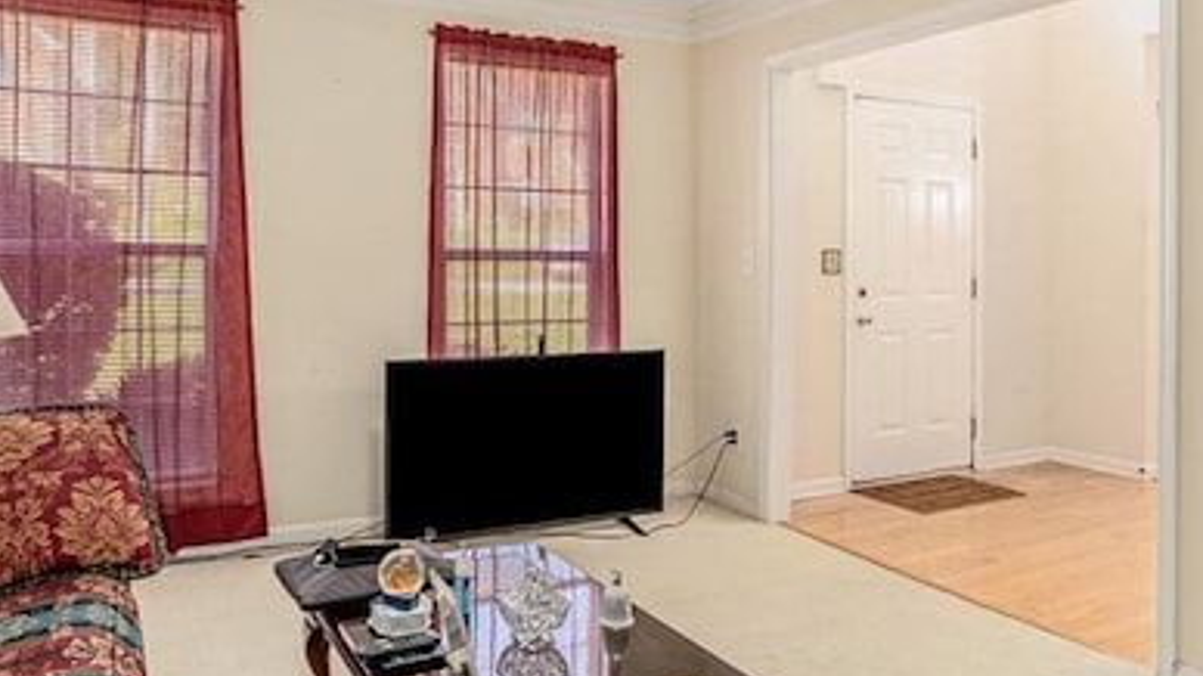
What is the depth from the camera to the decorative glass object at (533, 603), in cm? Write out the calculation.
Edge pixels: (532, 562), (532, 645)
True span across the view ≈ 18.5 cm
Span in the image = 645 − 562 = 83 px
Focal length ≈ 980 px
Distance = focal length × true span / span in the image = 980 × 18.5 / 83 = 218.4 cm
